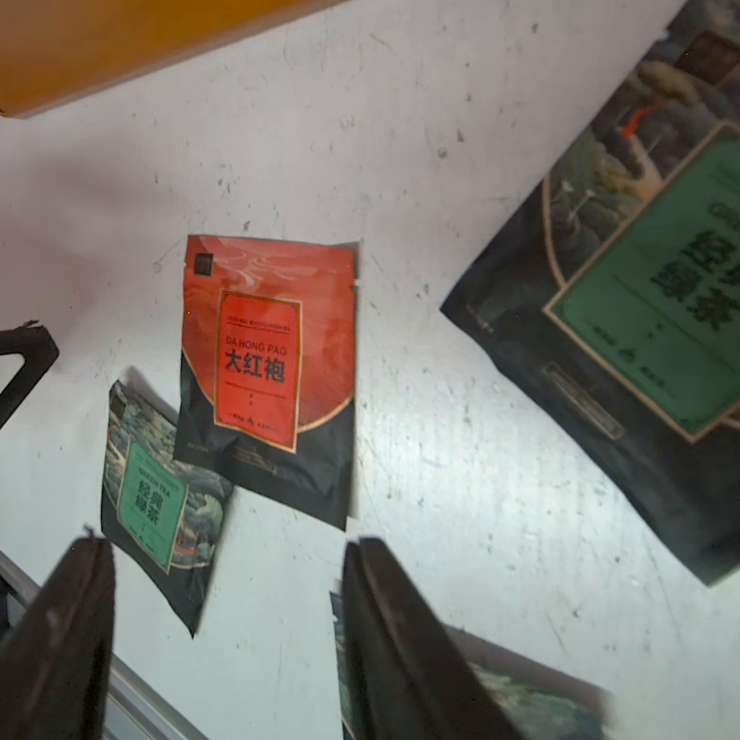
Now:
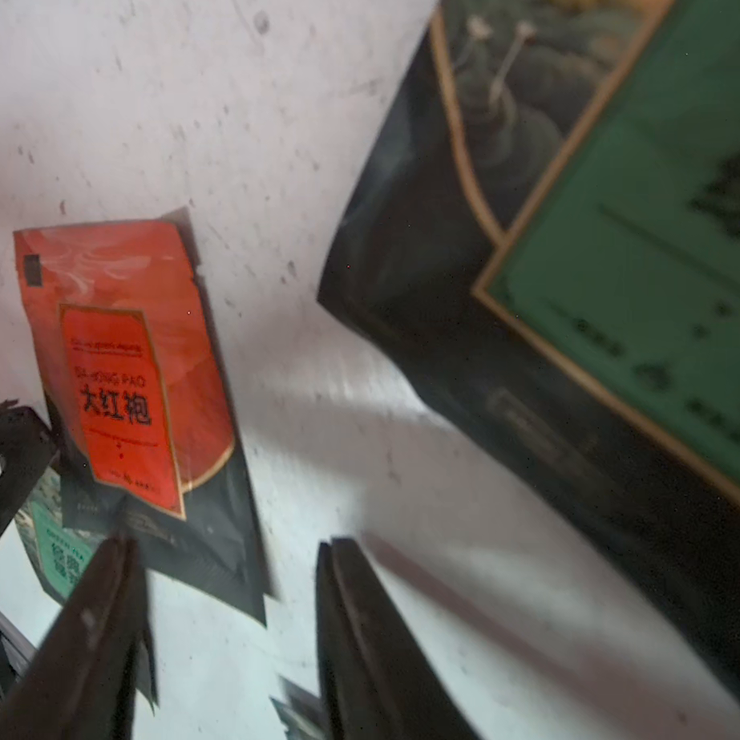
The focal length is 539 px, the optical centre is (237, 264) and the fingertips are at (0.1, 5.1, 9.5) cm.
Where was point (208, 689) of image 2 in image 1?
[260, 605]
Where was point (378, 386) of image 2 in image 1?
[469, 363]
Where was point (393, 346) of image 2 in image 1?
[485, 339]
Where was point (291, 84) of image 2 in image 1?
[452, 188]
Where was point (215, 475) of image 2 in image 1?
[328, 421]
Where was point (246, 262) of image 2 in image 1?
[393, 281]
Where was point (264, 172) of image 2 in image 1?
[421, 231]
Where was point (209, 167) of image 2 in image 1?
[382, 221]
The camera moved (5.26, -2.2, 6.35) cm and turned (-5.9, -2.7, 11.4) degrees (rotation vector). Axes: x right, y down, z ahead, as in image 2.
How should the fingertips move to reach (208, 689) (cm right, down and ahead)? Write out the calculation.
In image 1: (260, 605)
Lens distortion: small
With the camera's turn undone = (260, 605) rotated by (5.9, 2.7, -11.4) degrees = (342, 521)
Parallax in y = 521 - 689 = -168 px
Pixels from centre = 521 - 264 = 257 px
Depth = (focal length · move down - pixels from centre · move ahead) / parallax = (539 · (-2.2) - 257 · 6.35) / (-168) = (-1185.8 - 1631.95) / (-168) = -2817.75 / (-168) = 16.8 cm
Right of the camera ≈ -0.9 cm
Down from the camera ≈ 12.4 cm
Offset = (right, down, depth) - fingertips = (-0.9, 12.4, 16.8) - (0.1, 5.1, 9.5) = (-1.0, 7.3, 7.3) cm
Between the fingers? no
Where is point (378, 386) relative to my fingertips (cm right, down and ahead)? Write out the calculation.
In image 1: (469, 363)
Lens distortion: small
With the camera's turn undone = (469, 363) rotated by (5.9, 2.7, -11.4) degrees = (507, 258)
Parallax in x = 507 - 378 = 129 px
Pixels from centre = 507 - 237 = 270 px
Depth = (focal length · move right - pixels from centre · move ahead) / parallax = (539 · 5.26 - 270 · 6.35) / 129 = (2835.14 - 1714.5) / 129 = 1120.64 / 129 = 8.7 cm
Right of the camera ≈ 2.3 cm
Down from the camera ≈ 1.8 cm
Offset = (right, down, depth) - fingertips = (2.3, 1.8, 8.7) - (0.1, 5.1, 9.5) = (2.2, -3.3, -0.8) cm
Between the fingers? no
